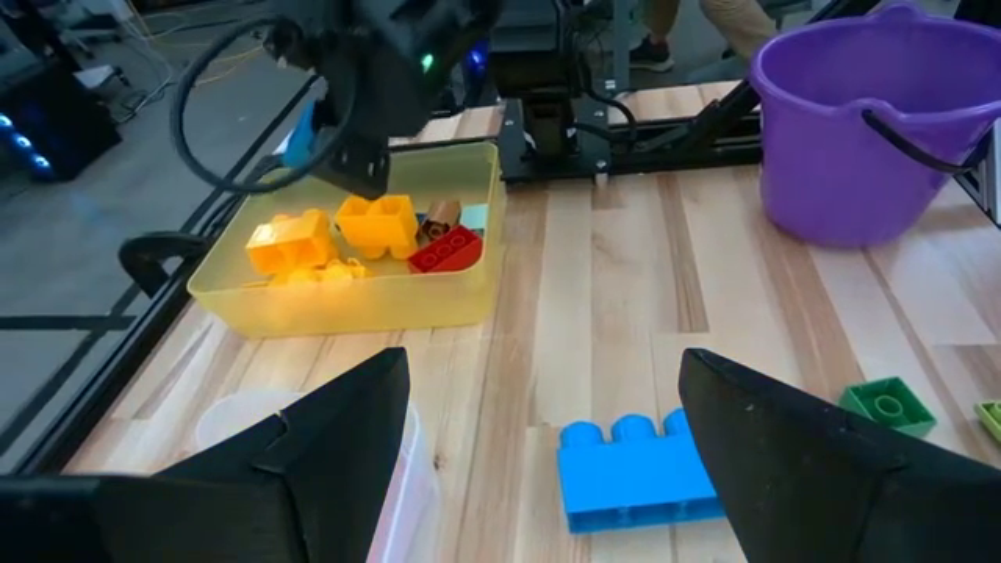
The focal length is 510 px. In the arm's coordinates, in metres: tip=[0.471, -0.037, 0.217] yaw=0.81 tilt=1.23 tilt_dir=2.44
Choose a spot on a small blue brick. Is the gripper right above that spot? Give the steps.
Small blue brick: at (634, 479)
Where the gripper would land: below the image
Gap right in the image ~ 0.029 m
Gap up in the image ~ 0.073 m
Image right, in the arm's axes = (cos(yaw), sin(yaw)) = (cos(0.81), sin(0.81)) = (0.689, 0.724)
Image up, in the arm's axes = (-sin(yaw), cos(yaw)) = (-0.724, 0.689)
Move = gap right * image right + gap up * image up = 0.029 * (0.689, 0.724) + 0.073 * (-0.724, 0.689) = (-0.033, 0.071) m
New position = tip + move = (0.471, -0.037) + (-0.033, 0.071) = (0.438, 0.034) m
Distance to move = sqrt((-0.033)**2 + 0.071**2) = 0.078 m
Lined up (within 0.02 m)? 0.078 >= 0.02, so no
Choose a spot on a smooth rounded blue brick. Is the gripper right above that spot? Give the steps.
Smooth rounded blue brick: at (582, 435)
Where the gripper would land: below the image
Gap right in the image ~ 0.005 m
Gap up in the image ~ 0.104 m
Image right, in the arm's axes = (cos(yaw), sin(yaw)) = (cos(0.81), sin(0.81)) = (0.689, 0.724)
Image up, in the arm's axes = (-sin(yaw), cos(yaw)) = (-0.724, 0.689)
Move = gap right * image right + gap up * image up = 0.005 * (0.689, 0.724) + 0.104 * (-0.724, 0.689) = (-0.072, 0.075) m
New position = tip + move = (0.471, -0.037) + (-0.072, 0.075) = (0.399, 0.038) m
Distance to move = sqrt((-0.072)**2 + 0.075**2) = 0.104 m
Lined up (within 0.02 m)? 0.104 >= 0.02, so no
